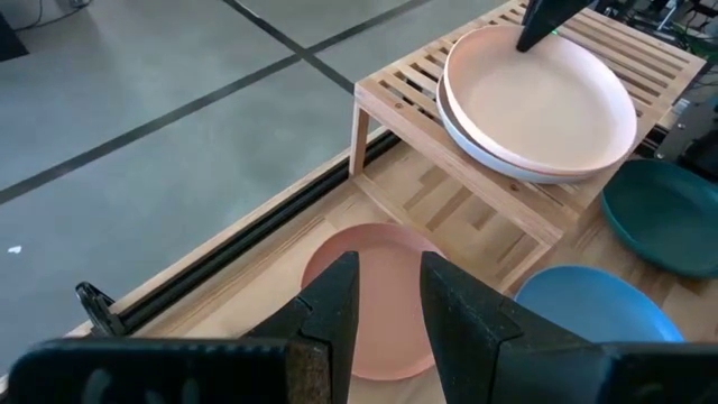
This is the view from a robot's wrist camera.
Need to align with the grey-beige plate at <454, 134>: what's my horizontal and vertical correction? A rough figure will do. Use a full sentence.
In the plane at right angles to the fingers, the tool must move to align with the grey-beige plate at <454, 134> by 0.07 metres right and 0.00 metres up.
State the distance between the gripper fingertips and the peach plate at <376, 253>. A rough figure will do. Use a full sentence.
The gap between the jaw tips and the peach plate at <376, 253> is about 0.36 metres.
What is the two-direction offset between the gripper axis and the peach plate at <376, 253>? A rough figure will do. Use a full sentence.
It's 0.01 metres right and 0.16 metres down in the gripper's frame.
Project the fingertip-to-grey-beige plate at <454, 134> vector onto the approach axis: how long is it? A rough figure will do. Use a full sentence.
In the pointing direction, the distance still to close between the jaws and the grey-beige plate at <454, 134> is 0.24 metres.
